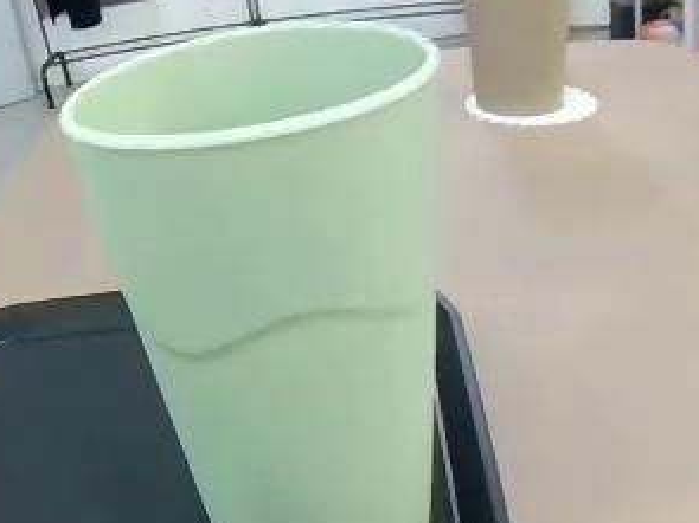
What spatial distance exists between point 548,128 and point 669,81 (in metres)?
0.153

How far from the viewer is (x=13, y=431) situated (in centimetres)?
33.3

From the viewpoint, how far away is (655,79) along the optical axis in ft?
2.189

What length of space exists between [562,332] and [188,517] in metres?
0.180

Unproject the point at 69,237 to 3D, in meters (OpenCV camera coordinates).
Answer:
(-0.170, -0.017, 0.507)

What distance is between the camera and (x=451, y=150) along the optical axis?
0.560 metres

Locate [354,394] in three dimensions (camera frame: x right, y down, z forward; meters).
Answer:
(0.001, 0.030, 0.194)

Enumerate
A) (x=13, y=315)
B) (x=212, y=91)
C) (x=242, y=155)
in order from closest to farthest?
(x=242, y=155) → (x=212, y=91) → (x=13, y=315)

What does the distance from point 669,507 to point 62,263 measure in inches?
13.79

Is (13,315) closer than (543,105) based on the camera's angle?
Yes

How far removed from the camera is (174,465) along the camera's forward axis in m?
0.307

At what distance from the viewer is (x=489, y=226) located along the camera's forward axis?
461 millimetres

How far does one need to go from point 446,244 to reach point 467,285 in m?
0.042

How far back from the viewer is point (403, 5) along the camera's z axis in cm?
388.7

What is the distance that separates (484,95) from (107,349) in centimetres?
35.2

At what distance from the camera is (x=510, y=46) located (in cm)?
58.2

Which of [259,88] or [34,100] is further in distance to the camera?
[34,100]

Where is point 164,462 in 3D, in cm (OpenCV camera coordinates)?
(-6.9, 7.5, 30.9)

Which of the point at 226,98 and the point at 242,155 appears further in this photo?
the point at 226,98

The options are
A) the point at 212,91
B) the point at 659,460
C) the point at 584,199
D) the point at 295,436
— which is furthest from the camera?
the point at 584,199

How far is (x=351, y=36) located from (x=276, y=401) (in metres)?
0.094

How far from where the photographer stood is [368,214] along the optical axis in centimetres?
17.3

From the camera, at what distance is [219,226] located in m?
0.164
